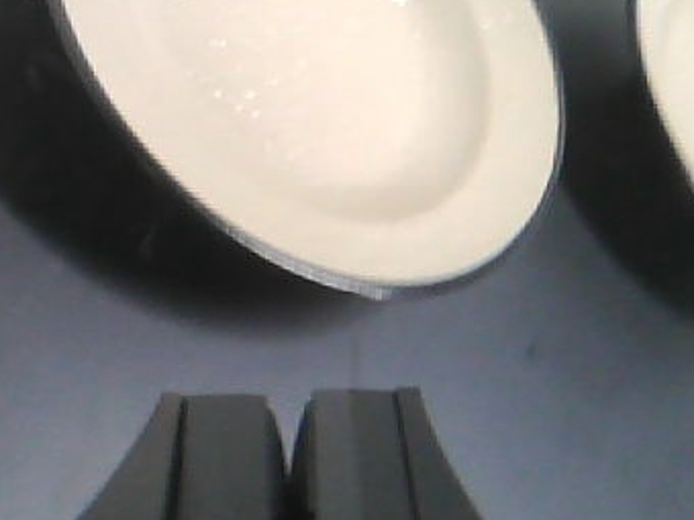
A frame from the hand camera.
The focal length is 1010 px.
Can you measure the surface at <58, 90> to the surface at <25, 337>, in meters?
Approximately 0.095 meters

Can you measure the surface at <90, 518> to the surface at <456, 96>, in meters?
Approximately 0.323 meters

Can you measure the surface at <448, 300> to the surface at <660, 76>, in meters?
Approximately 0.164 meters

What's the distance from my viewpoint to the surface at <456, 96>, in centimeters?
Approximately 40.1 centimeters

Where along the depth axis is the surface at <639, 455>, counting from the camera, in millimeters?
Approximately 454 millimeters

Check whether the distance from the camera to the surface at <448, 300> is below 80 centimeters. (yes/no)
Yes

